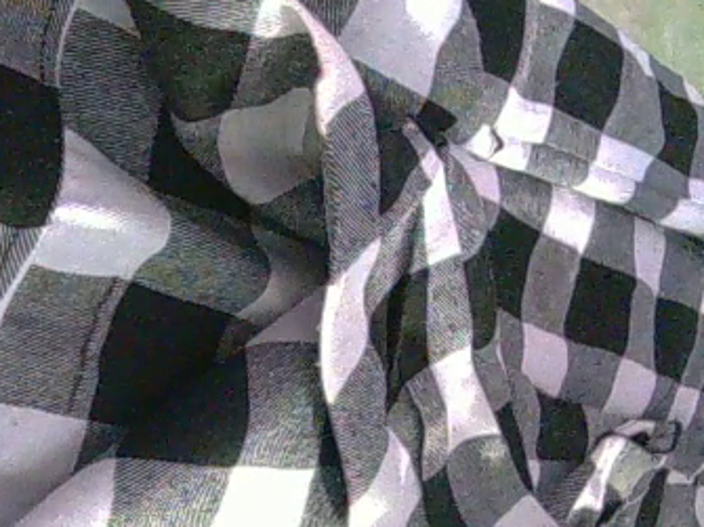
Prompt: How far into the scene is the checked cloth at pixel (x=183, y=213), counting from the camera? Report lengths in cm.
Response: 22.7 cm

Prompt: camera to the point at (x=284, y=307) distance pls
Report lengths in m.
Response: 0.255 m

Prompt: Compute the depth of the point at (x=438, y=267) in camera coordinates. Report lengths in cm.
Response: 27.1 cm

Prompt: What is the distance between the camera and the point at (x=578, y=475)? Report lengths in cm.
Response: 37.1 cm

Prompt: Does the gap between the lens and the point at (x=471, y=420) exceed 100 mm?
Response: yes

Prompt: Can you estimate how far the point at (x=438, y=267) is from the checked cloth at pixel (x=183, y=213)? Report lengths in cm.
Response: 8.7 cm

